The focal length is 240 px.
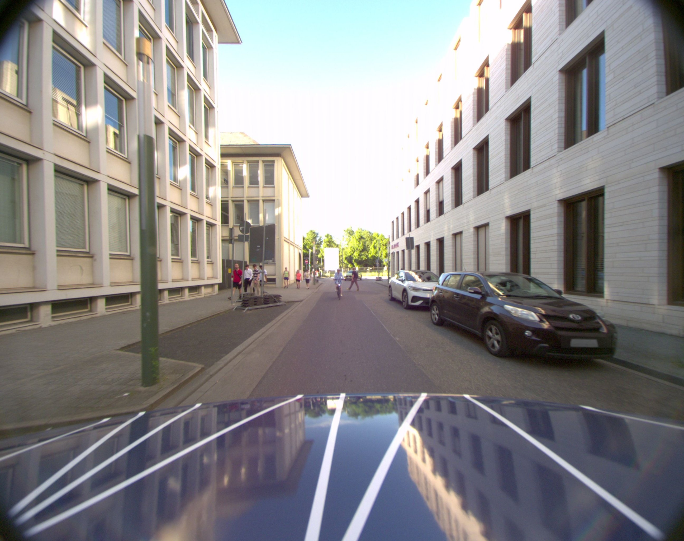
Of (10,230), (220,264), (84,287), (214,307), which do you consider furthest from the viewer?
(220,264)

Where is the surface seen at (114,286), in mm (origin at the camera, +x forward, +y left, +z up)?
(7499, 7137, -423)

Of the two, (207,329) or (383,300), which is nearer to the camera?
(207,329)

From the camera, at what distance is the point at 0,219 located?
5.31 metres

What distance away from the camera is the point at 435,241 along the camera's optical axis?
1747 centimetres

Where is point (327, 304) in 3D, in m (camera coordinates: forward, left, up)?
(12.00, 0.81, -1.59)

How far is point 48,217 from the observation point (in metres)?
5.57

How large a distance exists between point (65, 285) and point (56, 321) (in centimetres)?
90

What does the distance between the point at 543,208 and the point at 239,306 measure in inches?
481

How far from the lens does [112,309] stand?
294 inches

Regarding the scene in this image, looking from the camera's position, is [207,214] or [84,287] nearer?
[84,287]

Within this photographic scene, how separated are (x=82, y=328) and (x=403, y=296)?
9832mm

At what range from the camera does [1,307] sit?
4.82 meters

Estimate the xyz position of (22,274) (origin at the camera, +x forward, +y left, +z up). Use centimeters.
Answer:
(532, 710, -4)

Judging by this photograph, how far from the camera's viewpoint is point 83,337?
5521 mm

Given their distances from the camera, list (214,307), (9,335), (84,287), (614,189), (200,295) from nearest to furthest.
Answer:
1. (9,335)
2. (614,189)
3. (84,287)
4. (214,307)
5. (200,295)

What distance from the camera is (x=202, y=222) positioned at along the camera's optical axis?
11.9 m

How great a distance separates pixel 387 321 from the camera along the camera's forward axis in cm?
778

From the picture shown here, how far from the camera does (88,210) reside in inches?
264

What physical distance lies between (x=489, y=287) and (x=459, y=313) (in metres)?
0.83

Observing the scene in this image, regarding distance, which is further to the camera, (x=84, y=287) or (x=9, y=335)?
(x=84, y=287)

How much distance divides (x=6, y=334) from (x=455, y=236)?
685 inches

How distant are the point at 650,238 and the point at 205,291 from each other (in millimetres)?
15757
